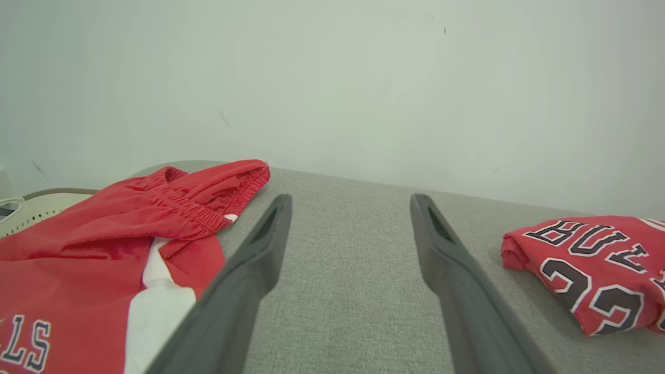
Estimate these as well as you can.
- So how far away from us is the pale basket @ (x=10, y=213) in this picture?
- I'd say 59.7 cm.
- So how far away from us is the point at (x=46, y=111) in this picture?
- I'd say 60.5 cm.
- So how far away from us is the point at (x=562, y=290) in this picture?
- I'd say 22.7 cm.
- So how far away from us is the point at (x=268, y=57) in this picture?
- I'd say 54.1 cm.
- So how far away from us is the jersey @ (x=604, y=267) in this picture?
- I'd say 22.4 cm.
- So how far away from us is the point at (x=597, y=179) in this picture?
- I'd say 59.1 cm.
